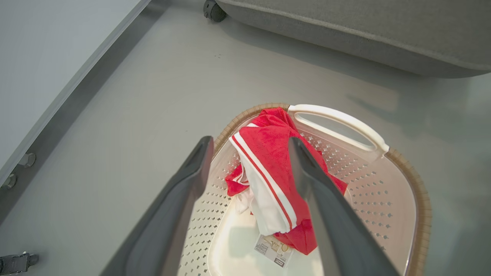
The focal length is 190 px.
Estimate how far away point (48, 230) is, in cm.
38.1
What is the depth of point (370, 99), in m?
0.373
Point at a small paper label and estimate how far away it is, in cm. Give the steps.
Position in the image: (274, 250)
Endpoints: (257, 239), (288, 258)
Apparent span = √((288 - 257)² + (258 - 239)²) = 36 px
True span ≈ 5.7 cm
Distance from the camera = focal length · true span / apparent span = 190 · 5.7 / 36 = 30.1 cm
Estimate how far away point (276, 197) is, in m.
0.223
